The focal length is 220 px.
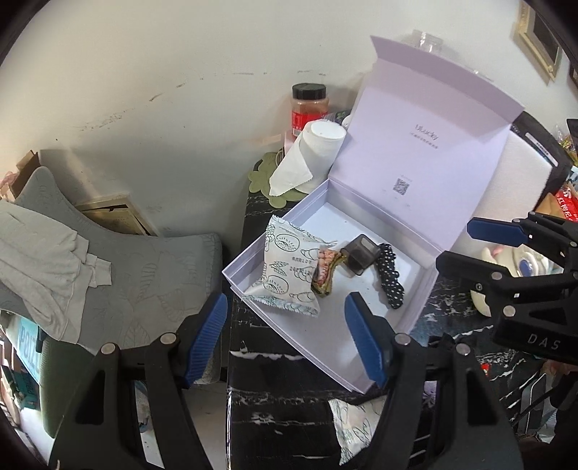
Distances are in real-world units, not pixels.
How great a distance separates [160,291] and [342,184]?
0.752 m

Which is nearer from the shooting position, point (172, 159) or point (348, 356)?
point (348, 356)

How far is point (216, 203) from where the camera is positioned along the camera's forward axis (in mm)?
727

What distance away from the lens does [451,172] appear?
10.16 inches

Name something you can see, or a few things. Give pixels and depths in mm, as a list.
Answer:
- white printed snack packet (285,272): 277 mm
- dark translucent case (361,254): 349 mm
- orange snack packet (327,268): 322 mm
- open lilac box (326,336): 314 mm
- black polka-dot hair clip (390,277): 331 mm
- red spice jar (308,108): 378 mm

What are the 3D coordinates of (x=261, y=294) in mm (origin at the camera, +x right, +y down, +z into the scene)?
(-34, 76, 281)

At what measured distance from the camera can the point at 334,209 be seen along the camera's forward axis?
0.429m

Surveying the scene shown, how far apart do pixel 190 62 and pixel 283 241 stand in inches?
18.18

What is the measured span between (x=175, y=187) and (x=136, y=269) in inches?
17.46

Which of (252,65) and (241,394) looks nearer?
(241,394)

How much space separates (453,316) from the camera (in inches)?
11.30

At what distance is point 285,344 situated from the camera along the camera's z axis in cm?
32.0

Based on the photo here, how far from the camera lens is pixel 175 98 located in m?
0.424

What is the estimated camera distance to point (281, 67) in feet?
1.192

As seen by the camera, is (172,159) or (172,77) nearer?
(172,77)

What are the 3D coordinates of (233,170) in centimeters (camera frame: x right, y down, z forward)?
(-15.7, -19.2, 60.8)

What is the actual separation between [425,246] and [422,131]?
0.190 meters

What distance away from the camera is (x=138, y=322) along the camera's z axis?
664mm
